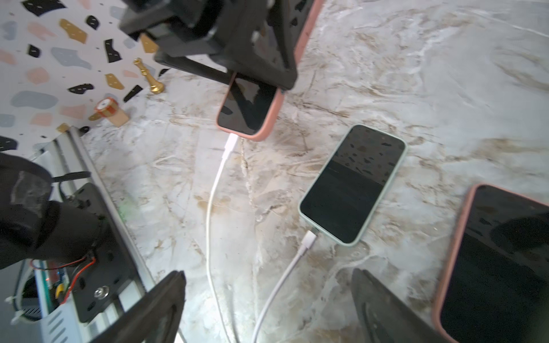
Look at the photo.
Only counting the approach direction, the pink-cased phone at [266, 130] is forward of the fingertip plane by 8.4 cm.
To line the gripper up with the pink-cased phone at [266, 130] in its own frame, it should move 0.5 cm left and 4.7 cm up.
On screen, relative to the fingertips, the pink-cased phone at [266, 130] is higher.
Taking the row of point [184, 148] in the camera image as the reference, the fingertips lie below it.
